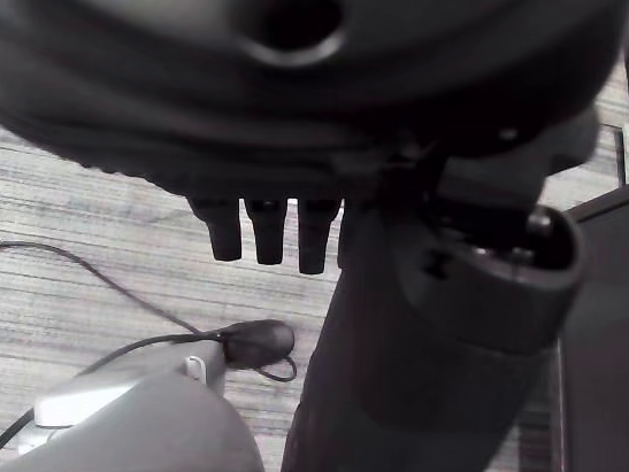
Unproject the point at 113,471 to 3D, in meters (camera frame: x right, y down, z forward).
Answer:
(-0.052, 0.061, 0.085)

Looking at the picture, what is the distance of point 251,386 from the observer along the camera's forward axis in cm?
56.5

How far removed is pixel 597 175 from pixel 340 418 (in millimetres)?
937

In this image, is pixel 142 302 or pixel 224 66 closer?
pixel 224 66

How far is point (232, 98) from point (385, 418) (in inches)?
2.40

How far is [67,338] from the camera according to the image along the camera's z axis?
554 mm

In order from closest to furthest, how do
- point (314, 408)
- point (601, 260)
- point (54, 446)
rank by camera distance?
point (314, 408), point (54, 446), point (601, 260)

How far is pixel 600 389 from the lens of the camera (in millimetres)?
321

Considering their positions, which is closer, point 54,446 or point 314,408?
point 314,408

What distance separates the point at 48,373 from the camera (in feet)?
1.768

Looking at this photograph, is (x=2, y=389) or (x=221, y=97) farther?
(x=2, y=389)

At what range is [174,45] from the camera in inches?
1.79

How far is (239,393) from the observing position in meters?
0.561

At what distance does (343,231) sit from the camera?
80mm

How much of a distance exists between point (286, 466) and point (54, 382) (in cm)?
62.6

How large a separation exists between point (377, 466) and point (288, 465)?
0.129ft

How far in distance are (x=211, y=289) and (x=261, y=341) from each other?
128 millimetres

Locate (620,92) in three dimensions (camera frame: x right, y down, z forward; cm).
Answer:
(71.6, -33.5, 83.1)

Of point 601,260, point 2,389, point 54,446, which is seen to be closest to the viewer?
point 54,446

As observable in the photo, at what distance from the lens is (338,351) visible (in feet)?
0.235

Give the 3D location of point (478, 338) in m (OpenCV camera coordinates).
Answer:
(0.025, 0.016, 0.052)

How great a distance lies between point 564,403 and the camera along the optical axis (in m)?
0.362

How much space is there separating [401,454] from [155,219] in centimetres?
63.1
